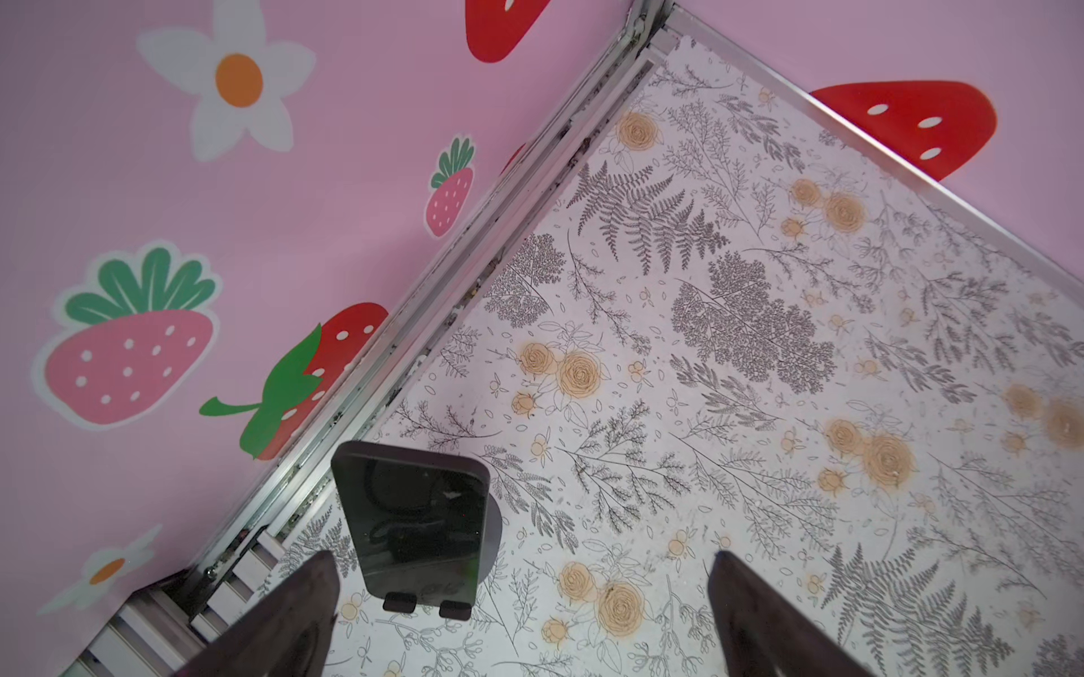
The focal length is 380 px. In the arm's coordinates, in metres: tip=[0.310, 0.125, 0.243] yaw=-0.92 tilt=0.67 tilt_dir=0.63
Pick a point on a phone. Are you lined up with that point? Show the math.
Phone: pixel (412, 497)
Spot straight below the gripper: (518, 480)
Gap right in the picture ≈ -0.052 m
Gap up in the picture ≈ 0.007 m, ignoring height (the point only appears below the landing spot because of the viewpoint)
Picture right, in the arm's axes = (cos(yaw), sin(yaw)) = (cos(-0.92), sin(-0.92)) = (0.606, -0.796)
Picture up, in the arm's axes = (-sin(yaw), cos(yaw)) = (0.796, 0.606)
Move = gap right × picture right + gap up × picture up = -0.052 × (0.606, -0.796) + 0.007 × (0.796, 0.606) = (-0.026, 0.046) m
New position = tip + move = (0.310, 0.125) + (-0.026, 0.046) = (0.284, 0.171) m
Distance to move = √((-0.026)² + 0.046²) = 0.053 m
Lined up (within 0.02 m)? 0.053 ≥ 0.02, so no
